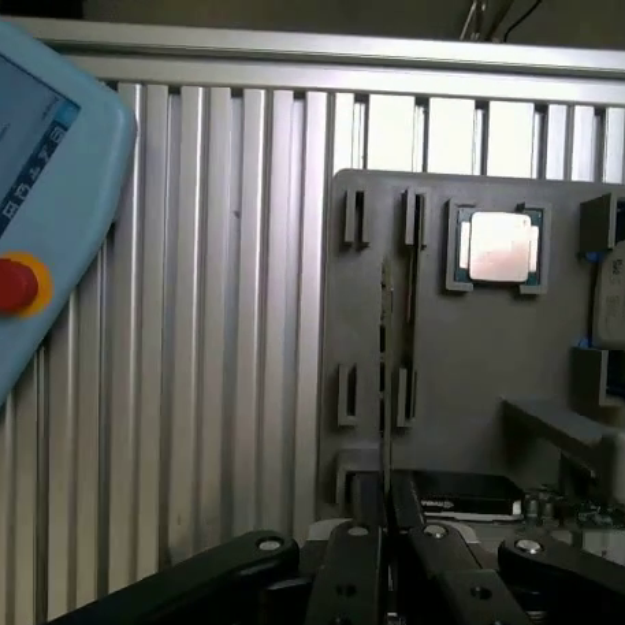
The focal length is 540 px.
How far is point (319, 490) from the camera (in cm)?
35.6
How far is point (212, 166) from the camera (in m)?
0.348
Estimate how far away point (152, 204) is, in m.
0.347
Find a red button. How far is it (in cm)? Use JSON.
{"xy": [6, 283], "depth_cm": 28.8}
